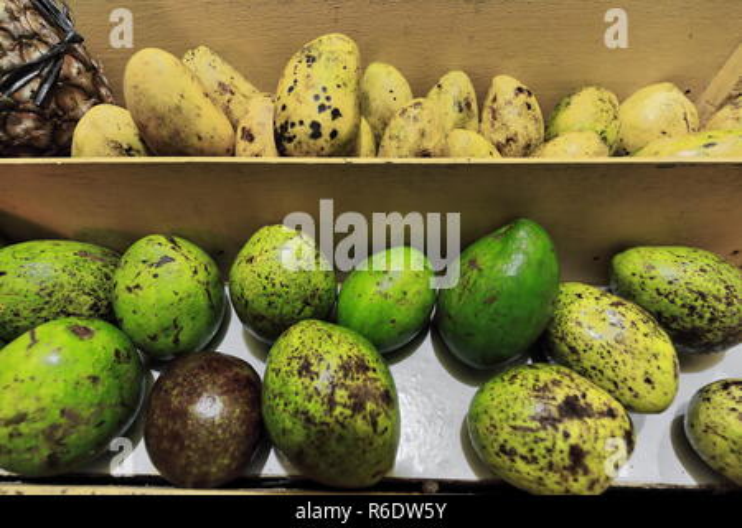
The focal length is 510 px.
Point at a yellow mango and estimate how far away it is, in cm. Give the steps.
Position in the image: (320, 99)
Endpoints: (305, 155), (337, 33)
Apparent size = √((337 - 305)² + (155 - 33)²) = 126 px
True size ≈ 11.0 cm
Depth = focal length · true size / apparent size = 510 · 11.0 / 126 = 44.5 cm
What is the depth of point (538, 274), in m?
0.40
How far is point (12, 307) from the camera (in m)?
0.41
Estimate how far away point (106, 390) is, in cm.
38.2
